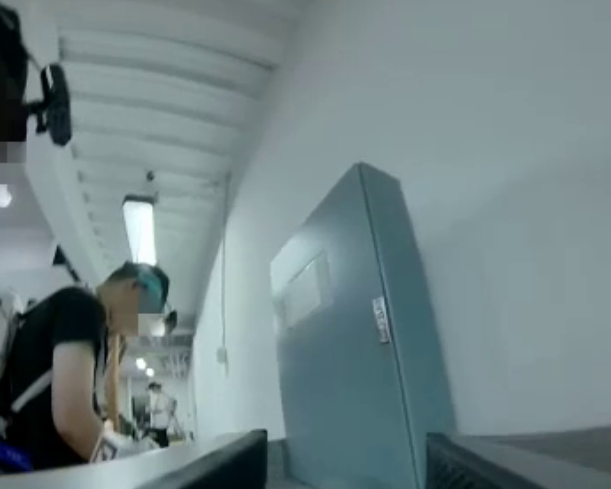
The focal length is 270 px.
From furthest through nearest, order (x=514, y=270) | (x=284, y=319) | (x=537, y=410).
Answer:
(x=284, y=319) → (x=514, y=270) → (x=537, y=410)

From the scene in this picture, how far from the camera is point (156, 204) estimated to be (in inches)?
87.40

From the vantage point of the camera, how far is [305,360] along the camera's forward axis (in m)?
0.290

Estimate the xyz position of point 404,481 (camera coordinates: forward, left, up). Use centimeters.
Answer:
(13.3, -6.7, -16.5)

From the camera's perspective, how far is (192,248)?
278.4cm

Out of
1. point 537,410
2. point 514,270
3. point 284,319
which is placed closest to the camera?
point 537,410

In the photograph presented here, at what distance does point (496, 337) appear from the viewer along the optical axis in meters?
0.185

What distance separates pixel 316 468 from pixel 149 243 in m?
2.247

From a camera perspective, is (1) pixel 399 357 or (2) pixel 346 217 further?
(2) pixel 346 217

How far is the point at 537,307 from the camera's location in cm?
16.0

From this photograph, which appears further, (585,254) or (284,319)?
(284,319)

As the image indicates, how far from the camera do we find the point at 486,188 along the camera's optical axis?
22.7 centimetres

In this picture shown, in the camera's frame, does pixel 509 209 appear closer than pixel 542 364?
No

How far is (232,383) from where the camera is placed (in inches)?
44.77

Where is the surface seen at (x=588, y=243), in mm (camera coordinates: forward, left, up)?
(135, -203, 13)

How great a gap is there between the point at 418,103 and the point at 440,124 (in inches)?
2.48

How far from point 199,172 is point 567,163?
2159 millimetres

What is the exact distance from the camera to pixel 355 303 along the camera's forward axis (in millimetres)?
227

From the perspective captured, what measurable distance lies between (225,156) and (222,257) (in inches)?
28.56

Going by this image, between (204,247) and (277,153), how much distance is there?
2.088 m

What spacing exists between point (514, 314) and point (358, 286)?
0.138 m

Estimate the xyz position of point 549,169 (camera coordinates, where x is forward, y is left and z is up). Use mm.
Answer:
(172, -197, 74)

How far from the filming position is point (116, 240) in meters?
2.524
